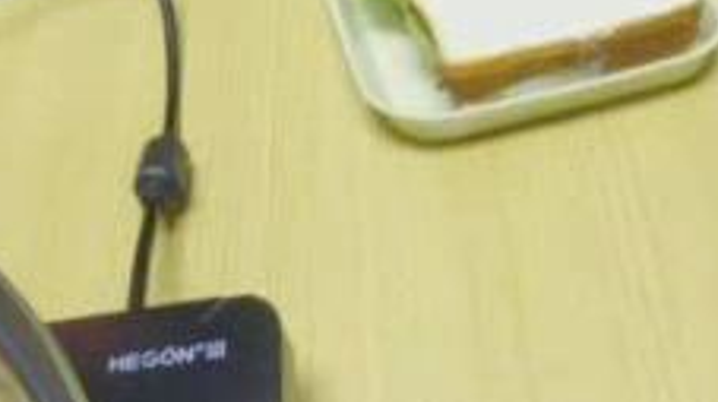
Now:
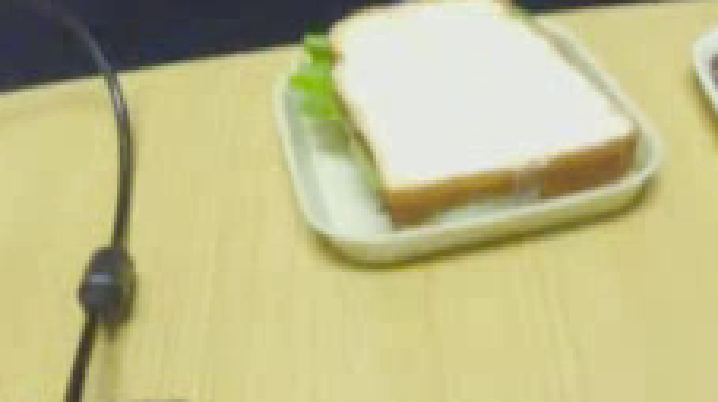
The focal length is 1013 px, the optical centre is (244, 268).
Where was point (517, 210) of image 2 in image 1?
[582, 82]
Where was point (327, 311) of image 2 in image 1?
[391, 193]
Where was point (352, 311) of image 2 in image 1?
[417, 192]
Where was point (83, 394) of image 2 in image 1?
[146, 290]
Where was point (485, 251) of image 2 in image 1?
[551, 126]
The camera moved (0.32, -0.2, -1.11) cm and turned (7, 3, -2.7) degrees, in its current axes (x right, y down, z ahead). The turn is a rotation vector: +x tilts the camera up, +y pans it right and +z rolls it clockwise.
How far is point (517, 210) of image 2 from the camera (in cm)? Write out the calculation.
Match in image 1: (582, 82)
Lens distortion: too large to triangulate
Depth ≈ 37.8 cm
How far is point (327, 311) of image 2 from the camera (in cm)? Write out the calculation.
Match in image 1: (391, 193)
Lens distortion: too large to triangulate
Depth ≈ 38.4 cm
